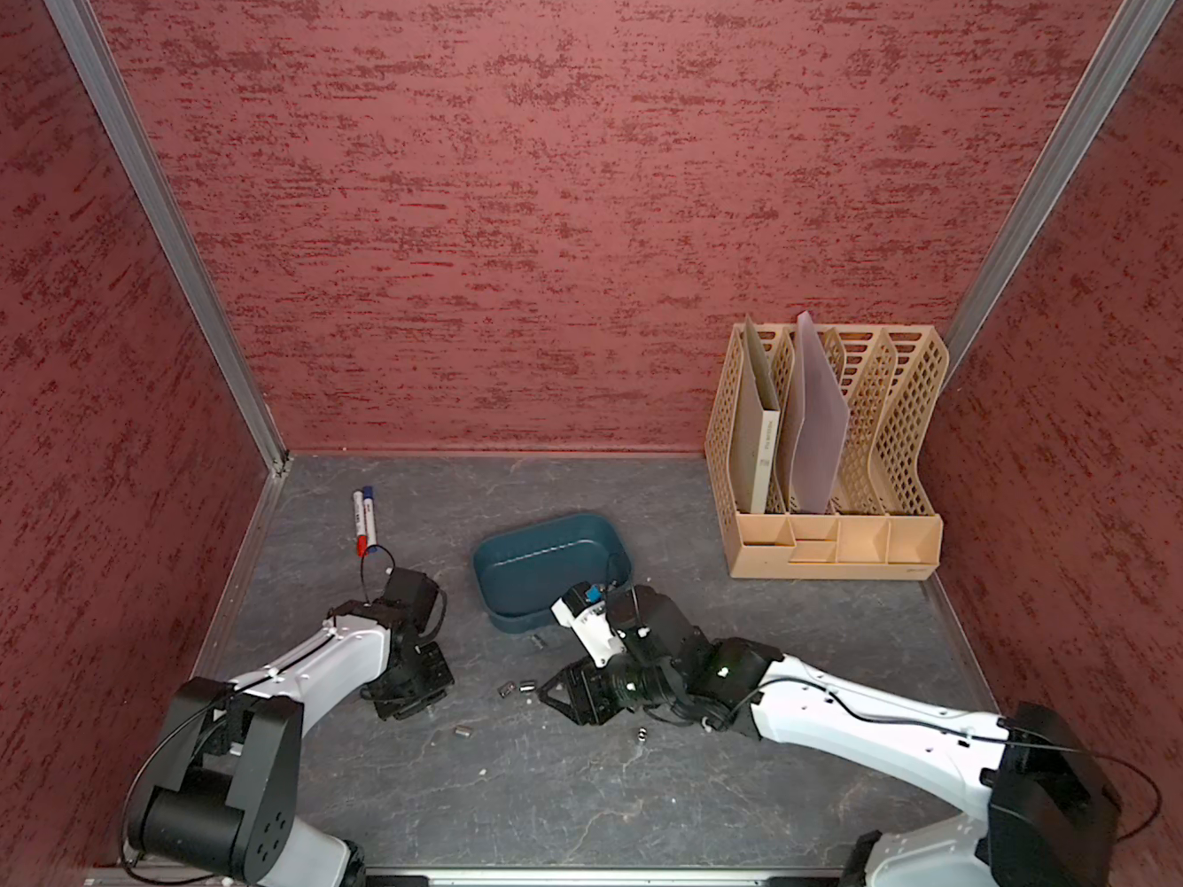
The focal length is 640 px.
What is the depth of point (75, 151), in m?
0.75
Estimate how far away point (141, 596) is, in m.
0.87
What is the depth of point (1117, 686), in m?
0.77
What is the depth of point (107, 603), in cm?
79.9
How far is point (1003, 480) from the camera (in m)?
0.96
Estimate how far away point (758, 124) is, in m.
0.81
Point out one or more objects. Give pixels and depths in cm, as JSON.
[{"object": "beige plastic file organizer", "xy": [887, 525], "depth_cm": 101.8}, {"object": "beige folder in organizer", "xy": [758, 410], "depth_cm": 87.9}, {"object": "grey translucent folder", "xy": [815, 440], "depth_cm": 105.0}]
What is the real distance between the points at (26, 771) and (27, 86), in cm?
72.8
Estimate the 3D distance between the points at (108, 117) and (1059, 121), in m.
1.19
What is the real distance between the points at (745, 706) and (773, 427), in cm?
46.5
